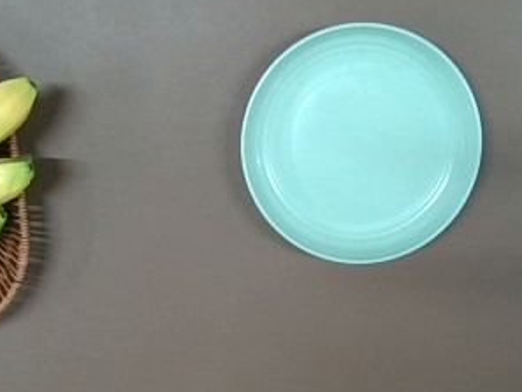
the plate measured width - 0.199 m
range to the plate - 0.579 m
